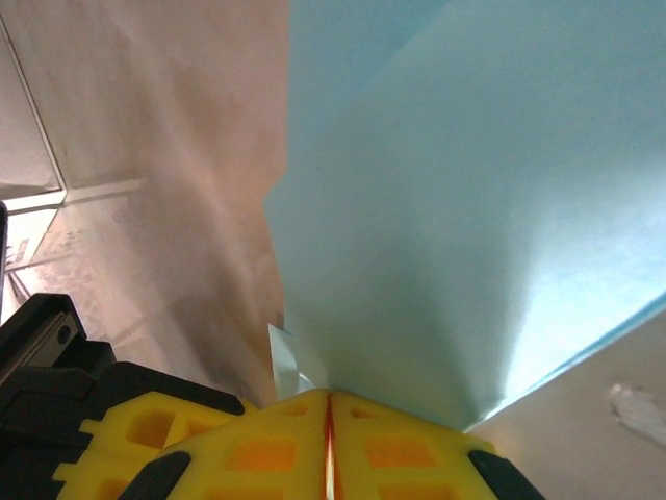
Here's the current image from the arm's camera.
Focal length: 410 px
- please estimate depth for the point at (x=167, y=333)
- The photo places the point at (x=167, y=333) at a depth of 16.7 centimeters.
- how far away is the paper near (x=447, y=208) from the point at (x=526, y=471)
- The actual distance between the point at (x=526, y=471) and the paper near (x=447, y=208) is close to 4.3 centimeters.
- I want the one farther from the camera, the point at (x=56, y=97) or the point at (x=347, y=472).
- Between the point at (x=347, y=472) and the point at (x=56, y=97), the one that lies farther from the camera is the point at (x=56, y=97).
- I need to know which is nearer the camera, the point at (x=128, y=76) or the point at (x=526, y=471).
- In the comparison between the point at (x=128, y=76) and the point at (x=526, y=471), the closer to the camera is the point at (x=526, y=471).
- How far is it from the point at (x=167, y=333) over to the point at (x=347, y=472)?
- distance from the point at (x=167, y=333) to the point at (x=347, y=472) is roughly 12.8 centimeters
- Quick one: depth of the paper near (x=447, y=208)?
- The paper near (x=447, y=208) sits 6.1 centimeters from the camera.
